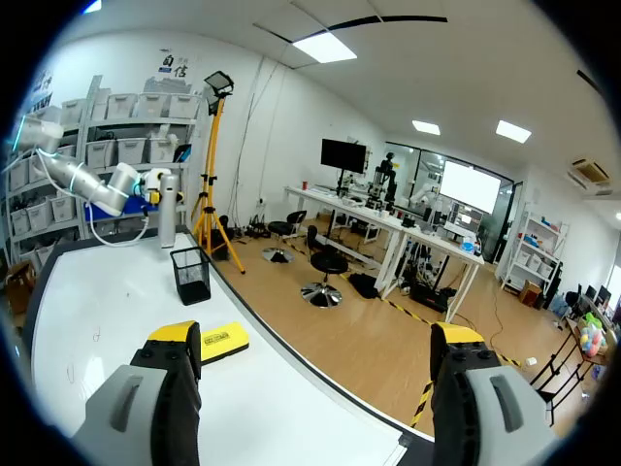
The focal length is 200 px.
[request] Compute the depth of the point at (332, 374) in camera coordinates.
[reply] It's about 3.4 feet away.
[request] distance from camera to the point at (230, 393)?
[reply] The point at (230, 393) sits about 0.7 feet away.
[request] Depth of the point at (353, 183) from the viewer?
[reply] 11.1 feet.
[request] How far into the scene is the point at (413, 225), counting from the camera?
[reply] It's roughly 6.0 feet from the lens.
